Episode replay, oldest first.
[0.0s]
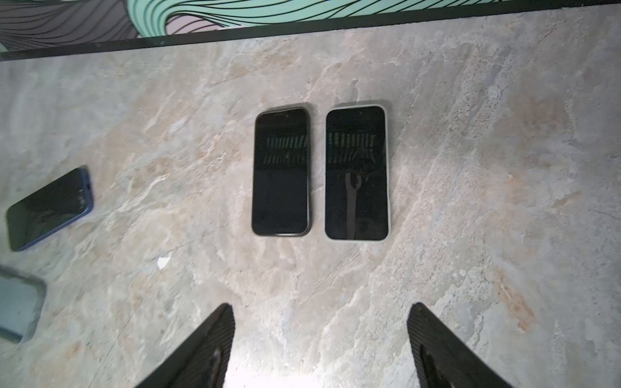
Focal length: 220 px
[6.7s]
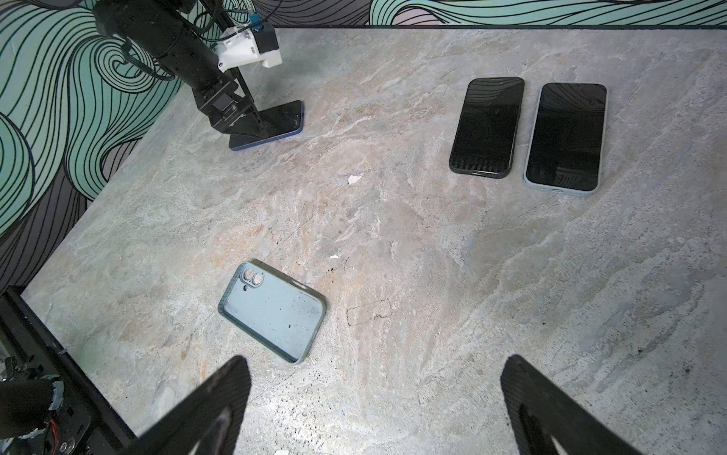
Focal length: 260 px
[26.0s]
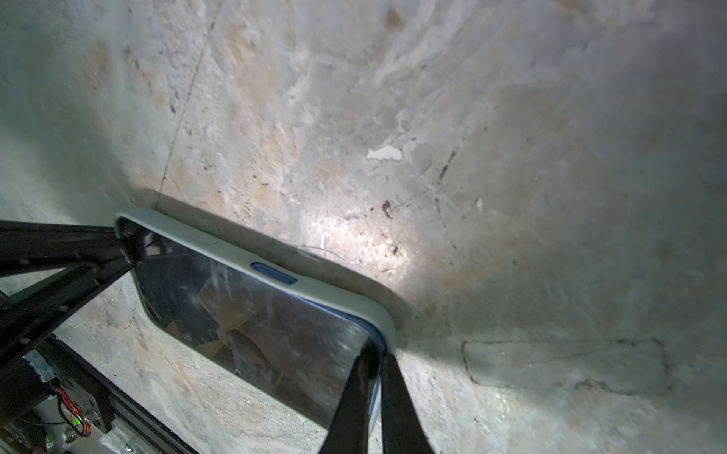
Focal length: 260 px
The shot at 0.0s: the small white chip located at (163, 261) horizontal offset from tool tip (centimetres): left 20.4
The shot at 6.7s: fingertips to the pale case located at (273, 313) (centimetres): 27.6
